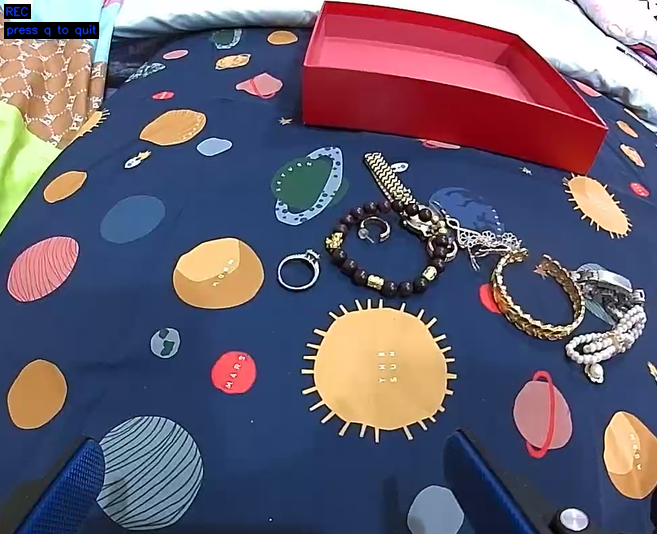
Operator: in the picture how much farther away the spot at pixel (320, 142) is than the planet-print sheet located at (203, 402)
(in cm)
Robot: Roughly 12.8 cm
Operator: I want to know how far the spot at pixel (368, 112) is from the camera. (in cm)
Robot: Roughly 28.5 cm
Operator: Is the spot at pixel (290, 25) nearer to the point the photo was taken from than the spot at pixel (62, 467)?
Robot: Nope
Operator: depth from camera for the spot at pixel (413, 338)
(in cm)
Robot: Roughly 19.0 cm
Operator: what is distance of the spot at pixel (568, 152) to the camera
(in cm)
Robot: Roughly 28.5 cm
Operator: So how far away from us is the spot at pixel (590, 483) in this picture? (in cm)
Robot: Roughly 14.7 cm
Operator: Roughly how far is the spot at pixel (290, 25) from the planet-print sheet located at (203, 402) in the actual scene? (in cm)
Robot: Roughly 46.2 cm
